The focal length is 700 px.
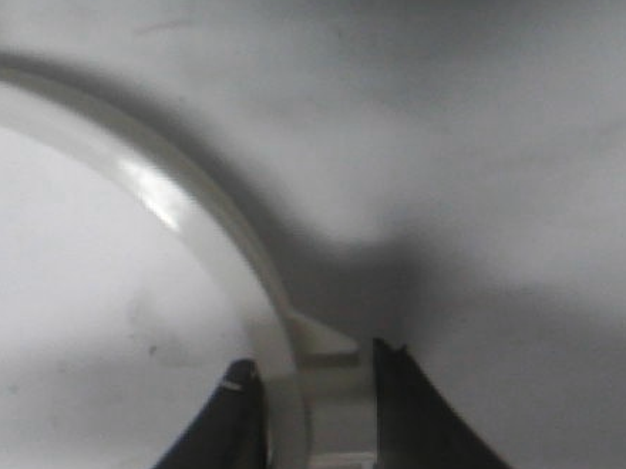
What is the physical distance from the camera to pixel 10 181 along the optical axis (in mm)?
124

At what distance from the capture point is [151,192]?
0.107 m

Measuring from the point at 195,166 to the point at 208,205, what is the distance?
1.4 centimetres

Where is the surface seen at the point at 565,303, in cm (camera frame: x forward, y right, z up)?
(13.4, 4.8, -1.3)

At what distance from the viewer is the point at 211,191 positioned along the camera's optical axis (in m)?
0.119

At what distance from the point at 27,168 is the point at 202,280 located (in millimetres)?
36

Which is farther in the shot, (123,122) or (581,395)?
(581,395)

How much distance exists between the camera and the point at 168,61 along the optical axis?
120mm

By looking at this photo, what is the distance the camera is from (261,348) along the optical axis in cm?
11.6

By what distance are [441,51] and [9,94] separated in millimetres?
70

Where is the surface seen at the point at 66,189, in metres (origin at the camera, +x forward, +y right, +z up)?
(0.124, -0.043, 0.008)

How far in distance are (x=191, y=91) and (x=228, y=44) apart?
0.010m

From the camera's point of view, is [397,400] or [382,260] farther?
[382,260]

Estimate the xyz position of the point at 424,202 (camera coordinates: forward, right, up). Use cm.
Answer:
(12.8, 2.0, 0.6)

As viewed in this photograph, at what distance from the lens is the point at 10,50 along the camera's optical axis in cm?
11.8

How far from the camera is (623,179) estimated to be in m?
0.128

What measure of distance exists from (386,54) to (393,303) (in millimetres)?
46

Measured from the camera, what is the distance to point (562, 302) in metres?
0.134

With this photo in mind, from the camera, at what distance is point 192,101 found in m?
0.122
